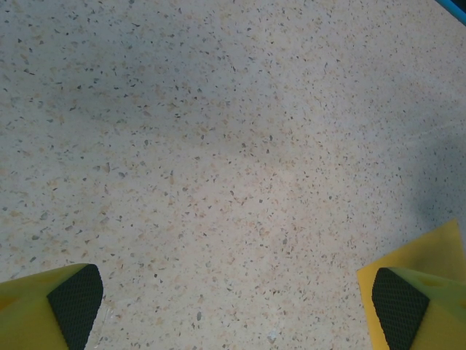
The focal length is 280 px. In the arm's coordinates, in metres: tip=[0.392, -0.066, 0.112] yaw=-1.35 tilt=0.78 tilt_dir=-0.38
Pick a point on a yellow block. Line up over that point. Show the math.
Yellow block: at (435, 254)
Spot straight below the gripper: (159, 248)
Gap right in the picture ≈ 0.316 m
Gap up in the picture ≈ -0.022 m
Picture right, in the arm's axes = (cos(yaw), sin(yaw)) = (cos(-1.35), sin(-1.35)) = (0.219, -0.976)
Picture up, in the arm's axes = (-sin(yaw), cos(yaw)) = (0.976, 0.219)
Move = gap right × picture right + gap up × picture up = 0.316 × (0.219, -0.976) + (-0.022) × (0.976, 0.219) = (0.048, -0.313) m
New position = tip + move = (0.392, -0.066) + (0.048, -0.313) = (0.440, -0.379) m
Length of the move = √(0.048² + (-0.313)²) = 0.317 m
Lined up before moving (within 0.02 m)? 0.317 ≥ 0.02, so no
